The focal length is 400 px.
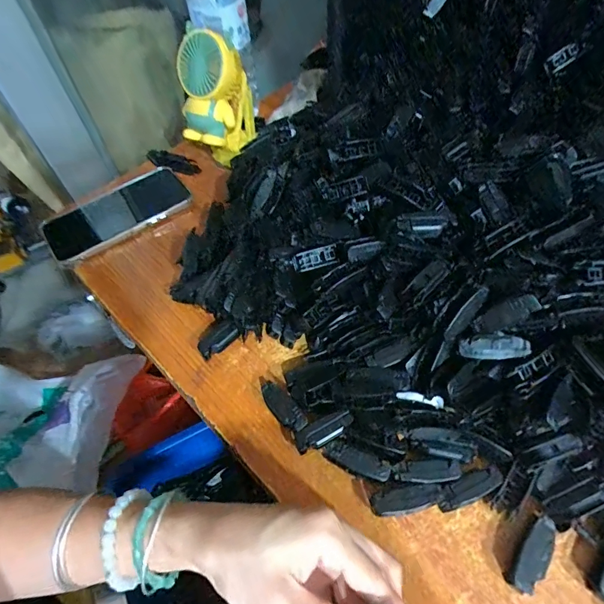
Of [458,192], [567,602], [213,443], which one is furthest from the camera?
[213,443]

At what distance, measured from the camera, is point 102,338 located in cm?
102.8

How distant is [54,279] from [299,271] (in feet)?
3.560

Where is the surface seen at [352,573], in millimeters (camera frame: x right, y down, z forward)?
(26, 141, 205)

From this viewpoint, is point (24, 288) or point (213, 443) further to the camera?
point (24, 288)

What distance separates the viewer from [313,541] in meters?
0.208

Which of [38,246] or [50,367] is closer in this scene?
[50,367]

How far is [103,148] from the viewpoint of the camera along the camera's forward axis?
0.523m

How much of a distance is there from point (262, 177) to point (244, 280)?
0.111 meters

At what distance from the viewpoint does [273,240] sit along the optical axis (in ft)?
1.200

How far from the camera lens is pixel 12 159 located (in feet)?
1.942

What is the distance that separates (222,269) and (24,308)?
3.551ft

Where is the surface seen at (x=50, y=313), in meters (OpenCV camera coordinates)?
(-0.697, 0.031, 1.093)

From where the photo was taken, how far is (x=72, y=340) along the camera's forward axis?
103.3 centimetres

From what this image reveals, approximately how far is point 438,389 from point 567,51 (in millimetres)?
402

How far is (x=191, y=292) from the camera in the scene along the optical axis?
376 millimetres

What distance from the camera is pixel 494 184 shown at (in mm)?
350

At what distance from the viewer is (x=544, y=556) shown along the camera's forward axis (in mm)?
254

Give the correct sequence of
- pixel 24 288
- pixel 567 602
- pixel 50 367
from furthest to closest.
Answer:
pixel 24 288, pixel 50 367, pixel 567 602

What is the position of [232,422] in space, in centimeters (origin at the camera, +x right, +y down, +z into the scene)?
(-5.8, 10.0, 32.9)

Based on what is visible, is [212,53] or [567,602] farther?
[212,53]

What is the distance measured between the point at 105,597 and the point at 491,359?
0.818 m

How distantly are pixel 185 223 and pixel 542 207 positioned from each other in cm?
36.8
